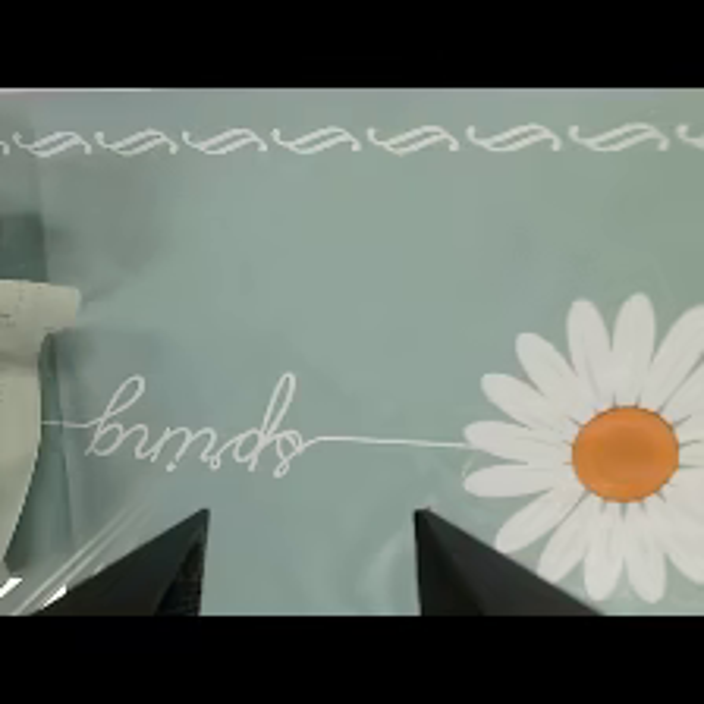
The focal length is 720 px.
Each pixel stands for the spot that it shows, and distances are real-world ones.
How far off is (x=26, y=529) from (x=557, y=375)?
0.778ft

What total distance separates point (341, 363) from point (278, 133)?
0.291 feet

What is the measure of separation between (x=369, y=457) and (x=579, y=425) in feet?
0.266

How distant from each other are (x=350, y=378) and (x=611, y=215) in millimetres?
110

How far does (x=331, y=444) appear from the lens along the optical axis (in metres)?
0.292

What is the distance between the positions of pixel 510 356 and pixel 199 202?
13.2 cm

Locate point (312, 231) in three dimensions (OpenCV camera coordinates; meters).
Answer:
(0.003, -0.061, 0.271)

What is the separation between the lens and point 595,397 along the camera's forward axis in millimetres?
268

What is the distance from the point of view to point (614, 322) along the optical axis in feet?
0.855

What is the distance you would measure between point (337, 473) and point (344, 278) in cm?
7.9

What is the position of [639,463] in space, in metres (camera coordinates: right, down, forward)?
(0.126, 0.027, 0.272)

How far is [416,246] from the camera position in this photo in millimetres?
266

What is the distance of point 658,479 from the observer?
0.892ft

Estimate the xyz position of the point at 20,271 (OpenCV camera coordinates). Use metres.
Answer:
(-0.117, -0.049, 0.296)

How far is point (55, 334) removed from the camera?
0.985 feet

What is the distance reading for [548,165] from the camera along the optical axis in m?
0.251

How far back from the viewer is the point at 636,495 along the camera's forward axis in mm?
275

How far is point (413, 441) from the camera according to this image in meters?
0.286
